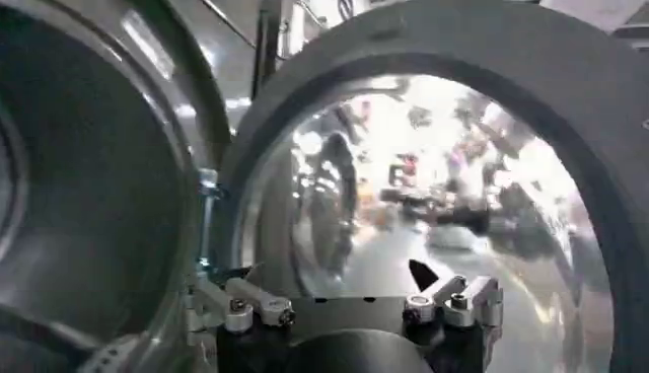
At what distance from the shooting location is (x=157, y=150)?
15.83 inches

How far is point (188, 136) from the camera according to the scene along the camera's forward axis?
17.20 inches

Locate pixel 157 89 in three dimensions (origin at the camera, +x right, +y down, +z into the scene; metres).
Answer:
(-0.196, -0.118, 0.389)

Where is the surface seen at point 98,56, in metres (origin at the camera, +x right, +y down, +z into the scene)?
(-0.225, -0.133, 0.329)

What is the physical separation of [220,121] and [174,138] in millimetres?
75

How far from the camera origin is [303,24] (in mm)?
758

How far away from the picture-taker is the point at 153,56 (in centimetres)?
38.1

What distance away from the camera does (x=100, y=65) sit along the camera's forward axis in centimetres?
33.2

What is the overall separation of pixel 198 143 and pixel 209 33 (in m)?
0.161

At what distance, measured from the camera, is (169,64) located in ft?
1.311

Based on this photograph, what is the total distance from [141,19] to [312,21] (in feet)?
1.623

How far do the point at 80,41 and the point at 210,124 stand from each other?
17.1 centimetres

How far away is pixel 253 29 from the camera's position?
58.7 cm

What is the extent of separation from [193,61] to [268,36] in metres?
0.319

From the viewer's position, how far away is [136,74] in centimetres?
36.3

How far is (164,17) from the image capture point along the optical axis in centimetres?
37.7

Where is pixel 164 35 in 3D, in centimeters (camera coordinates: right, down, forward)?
(-18.6, -18.0, 38.5)
